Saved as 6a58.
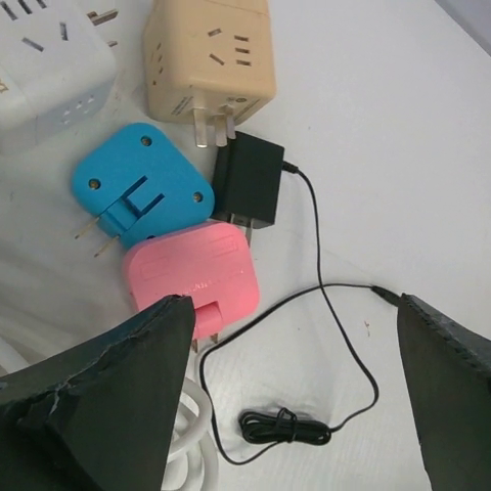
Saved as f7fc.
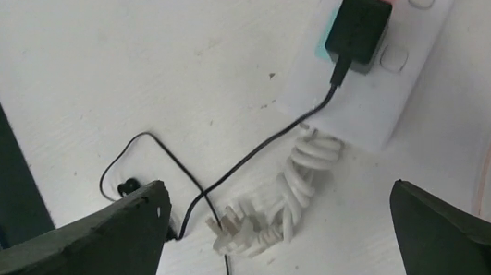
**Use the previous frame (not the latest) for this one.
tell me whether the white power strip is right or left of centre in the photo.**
left

